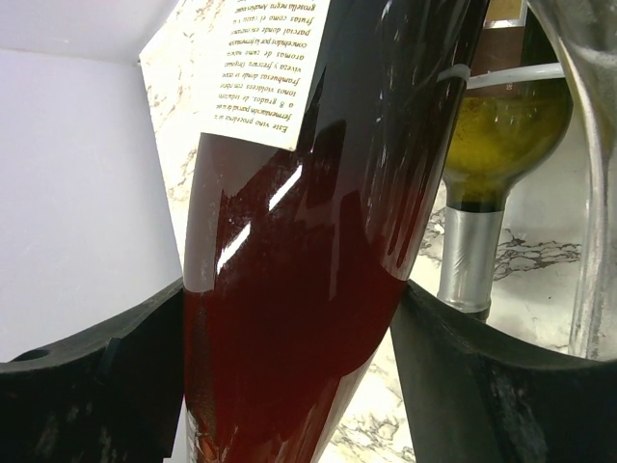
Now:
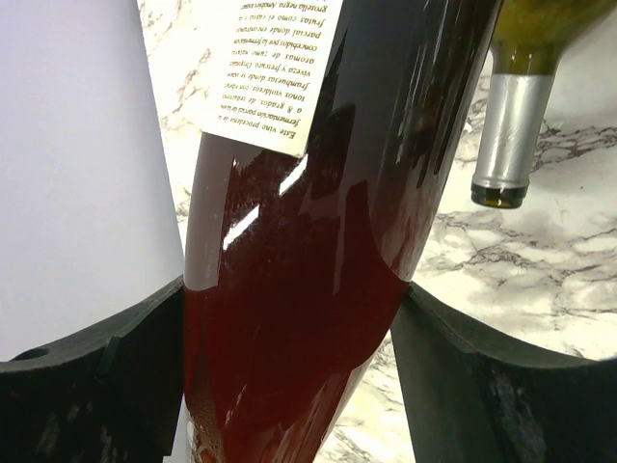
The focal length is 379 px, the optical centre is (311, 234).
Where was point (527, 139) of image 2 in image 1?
[483, 265]
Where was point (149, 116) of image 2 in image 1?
[158, 185]
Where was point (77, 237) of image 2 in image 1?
[90, 306]
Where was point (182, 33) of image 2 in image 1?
[184, 115]
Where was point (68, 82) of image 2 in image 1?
[82, 161]
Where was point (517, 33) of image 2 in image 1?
[463, 176]
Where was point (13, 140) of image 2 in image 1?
[32, 220]
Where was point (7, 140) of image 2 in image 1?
[26, 221]
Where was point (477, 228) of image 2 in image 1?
hidden
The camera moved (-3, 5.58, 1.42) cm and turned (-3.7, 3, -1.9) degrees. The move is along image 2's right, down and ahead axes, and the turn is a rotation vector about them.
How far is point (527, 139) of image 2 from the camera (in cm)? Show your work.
In image 1: (483, 265)
Lens distortion: small
Without the rotation = (483, 265) rotated by (3.7, -3, 1.9) degrees = (458, 245)
Shift in y = 245 − 139 = 106 px
Pixels from centre = 245 − 234 = 11 px
Depth = (focal length × move down − pixels from centre × move ahead) / shift = (379 × 5.58 − 11 × 1.42) / 106 = (2114.82 − 15.62) / 106 = 2099.2 / 106 = 19.8 cm
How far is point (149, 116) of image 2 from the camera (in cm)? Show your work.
In image 1: (158, 185)
Lens distortion: small
Without the rotation = (158, 185) rotated by (3.7, -3, 1.9) degrees = (135, 153)
Shift in y = 153 − 116 = 37 px
Pixels from centre = 153 − 234 = -81 px
Depth = (focal length × move down − pixels from centre × move ahead) / shift = (379 × 5.58 − (-81) × 1.42) / 37 = (2114.82 − (-115.02)) / 37 = 2229.84 / 37 = 60.3 cm
